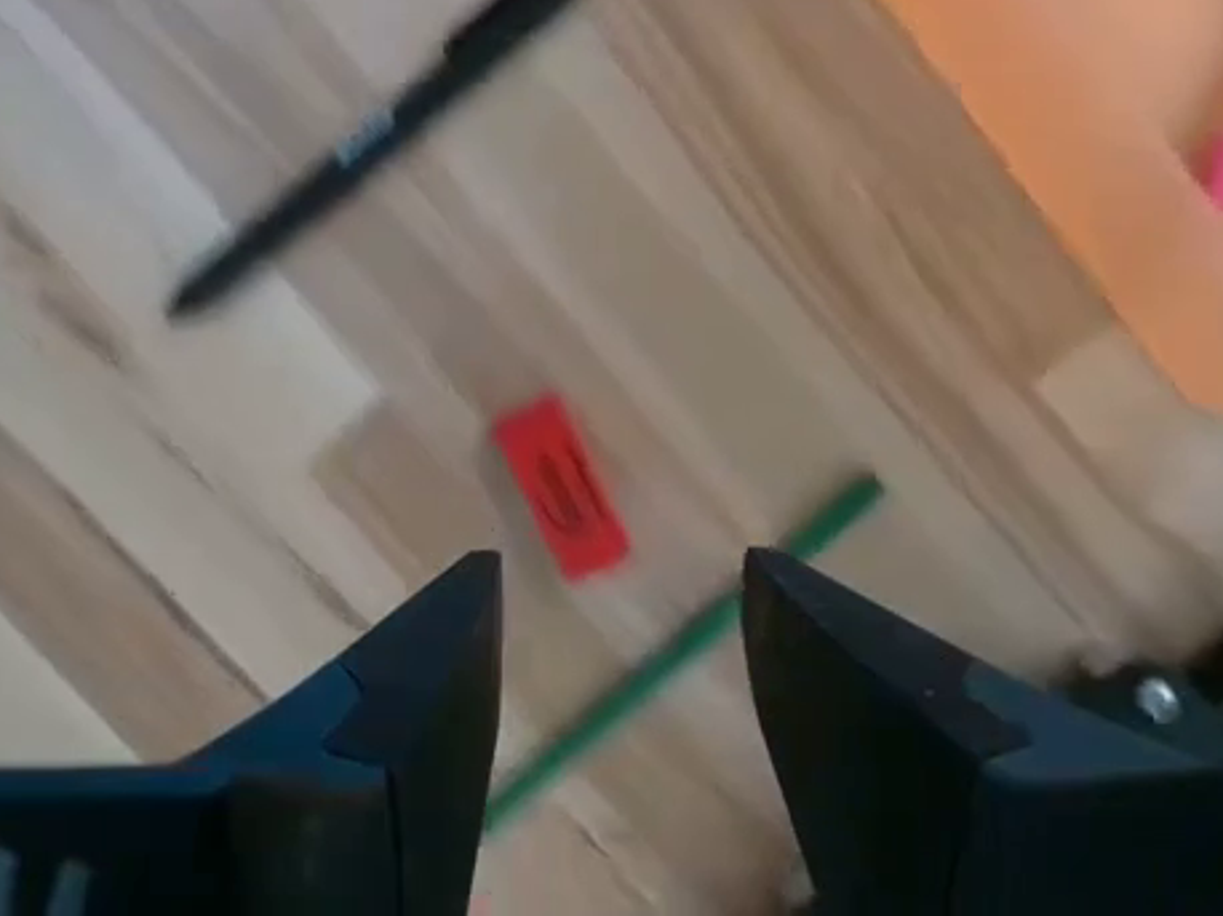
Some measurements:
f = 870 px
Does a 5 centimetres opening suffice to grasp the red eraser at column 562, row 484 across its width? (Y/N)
Y
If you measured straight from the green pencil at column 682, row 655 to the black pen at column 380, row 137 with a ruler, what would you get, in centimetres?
approx. 16.5 centimetres
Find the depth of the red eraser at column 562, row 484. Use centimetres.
approx. 23.9 centimetres
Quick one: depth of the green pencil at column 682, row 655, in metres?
approx. 0.247 metres
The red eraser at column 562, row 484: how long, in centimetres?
approx. 5.1 centimetres
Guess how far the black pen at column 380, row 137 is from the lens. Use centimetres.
approx. 22.9 centimetres
